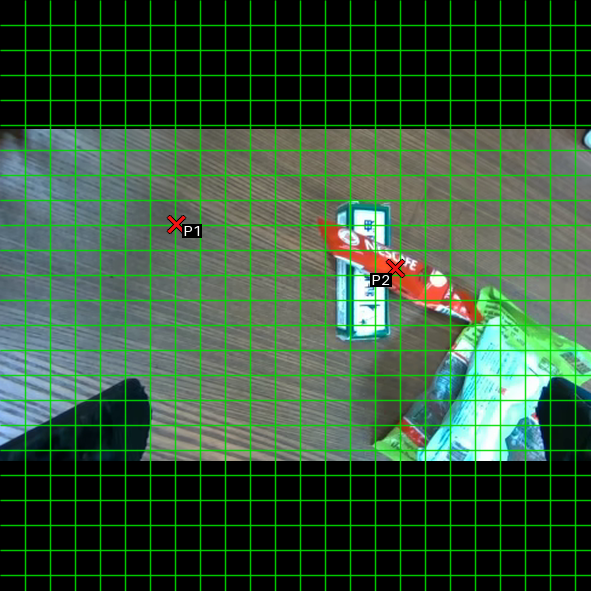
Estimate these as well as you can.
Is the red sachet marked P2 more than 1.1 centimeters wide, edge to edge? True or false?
true

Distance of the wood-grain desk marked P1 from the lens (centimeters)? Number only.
26.2

